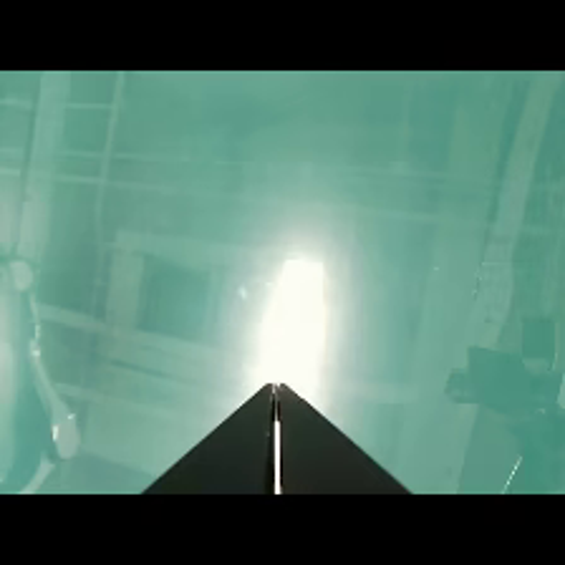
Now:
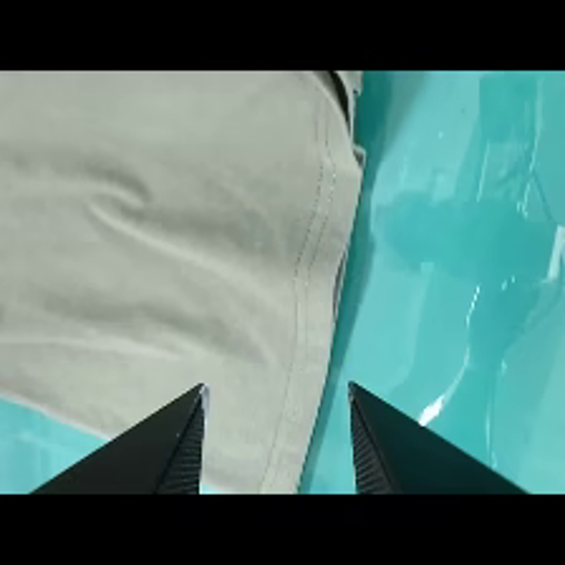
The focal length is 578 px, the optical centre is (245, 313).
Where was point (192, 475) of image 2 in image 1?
on the gripper
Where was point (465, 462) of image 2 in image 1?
on the gripper
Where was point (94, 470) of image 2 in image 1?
on the gripper
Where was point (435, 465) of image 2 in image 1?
on the gripper
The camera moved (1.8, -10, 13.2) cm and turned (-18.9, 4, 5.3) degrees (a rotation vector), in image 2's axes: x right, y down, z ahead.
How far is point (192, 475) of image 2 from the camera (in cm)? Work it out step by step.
Same point in image 1: it moves with the camera, so can't triangulate
Estimated depth ≈ 15.2 cm
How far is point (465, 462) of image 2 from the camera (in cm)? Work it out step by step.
Same point in image 1: it moves with the camera, so can't triangulate
Estimated depth ≈ 11.3 cm
